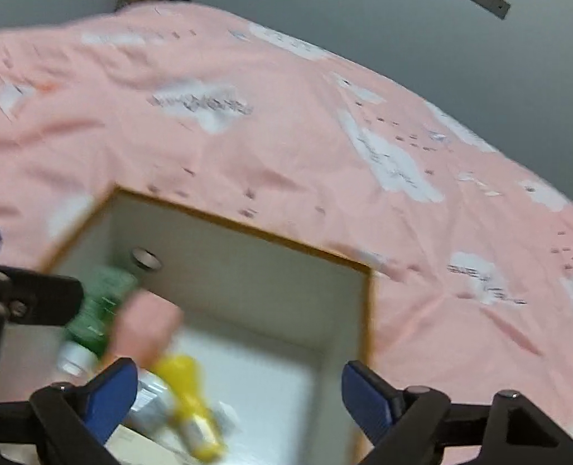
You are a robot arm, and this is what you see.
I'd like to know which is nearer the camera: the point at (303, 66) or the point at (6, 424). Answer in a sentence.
Between the point at (303, 66) and the point at (6, 424), the one closer to the camera is the point at (6, 424).
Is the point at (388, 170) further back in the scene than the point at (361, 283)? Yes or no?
yes
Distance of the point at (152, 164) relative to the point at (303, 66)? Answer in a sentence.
Measured point to point, the point at (303, 66) and the point at (152, 164) are 43.2 cm apart.
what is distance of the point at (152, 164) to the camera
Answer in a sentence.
As far as I can tell, the point at (152, 164) is 46.2 cm from the camera.
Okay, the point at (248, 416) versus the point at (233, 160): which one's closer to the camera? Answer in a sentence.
In this photo, of the point at (248, 416) and the point at (233, 160), the one closer to the camera is the point at (248, 416).
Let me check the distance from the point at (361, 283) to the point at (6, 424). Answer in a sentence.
The point at (361, 283) and the point at (6, 424) sit about 28.4 cm from each other.
